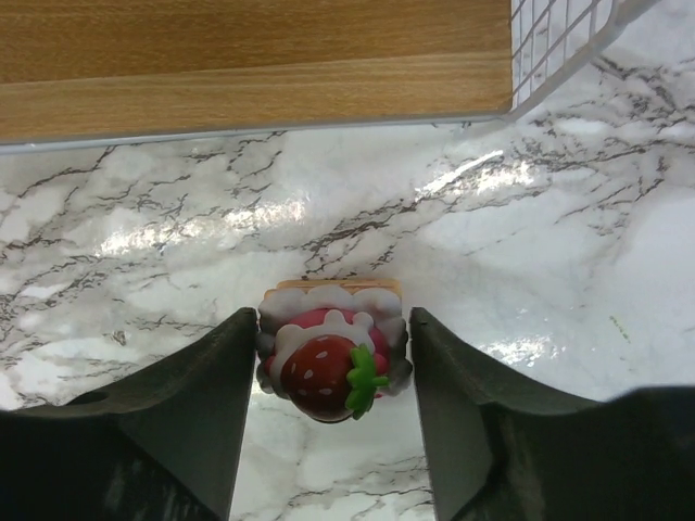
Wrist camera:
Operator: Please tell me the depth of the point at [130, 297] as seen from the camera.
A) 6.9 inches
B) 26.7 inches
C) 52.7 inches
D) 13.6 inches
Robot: A
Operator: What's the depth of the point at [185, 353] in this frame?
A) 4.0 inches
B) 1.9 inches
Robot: A
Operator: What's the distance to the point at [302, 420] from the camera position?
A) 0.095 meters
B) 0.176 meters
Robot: B
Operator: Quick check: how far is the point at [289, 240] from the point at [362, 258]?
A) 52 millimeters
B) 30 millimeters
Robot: B
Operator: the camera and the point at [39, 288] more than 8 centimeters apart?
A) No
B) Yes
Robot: B
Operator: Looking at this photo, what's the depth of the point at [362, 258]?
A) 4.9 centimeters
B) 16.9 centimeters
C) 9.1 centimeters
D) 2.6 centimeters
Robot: B
